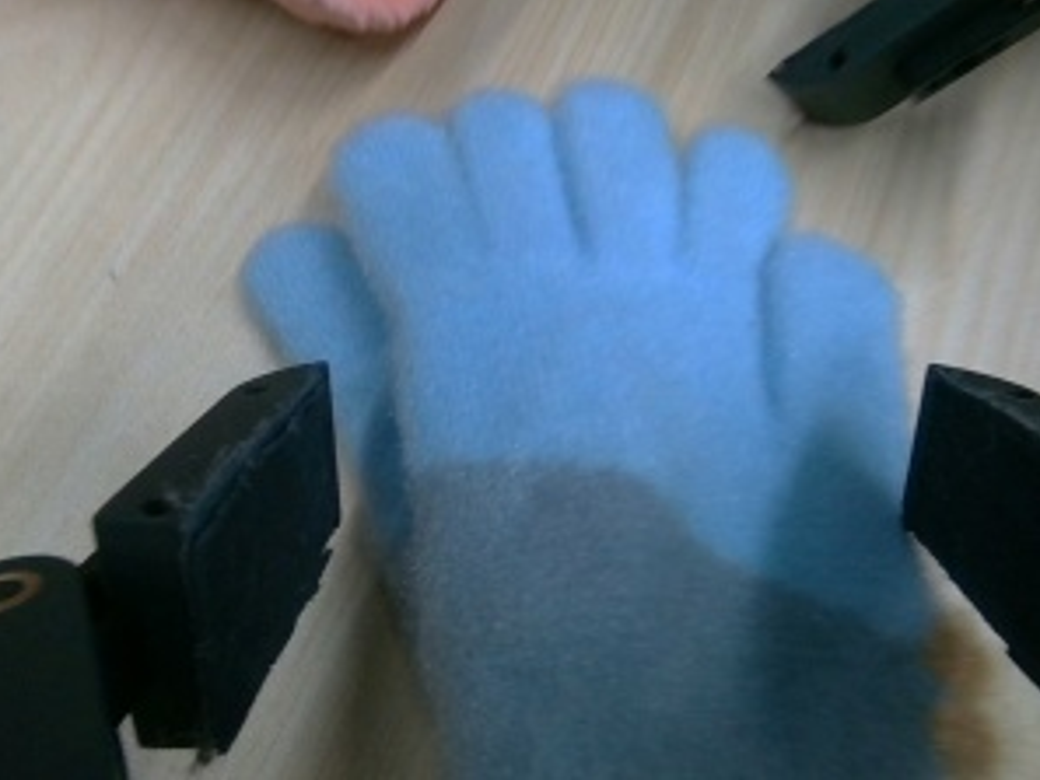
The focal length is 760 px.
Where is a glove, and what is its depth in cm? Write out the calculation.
Location: (604, 341)
Endpoints: (361, 473), (904, 414)
Span in the image = sqrt((904 - 361)^2 + (473 - 414)^2) = 546 px
Actual span: about 7.2 cm
Distance = focal length * actual span / span in the image = 760 * 7.2 / 546 = 10.0 cm
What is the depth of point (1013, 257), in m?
0.146
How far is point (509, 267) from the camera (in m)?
0.101
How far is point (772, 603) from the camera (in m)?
0.086
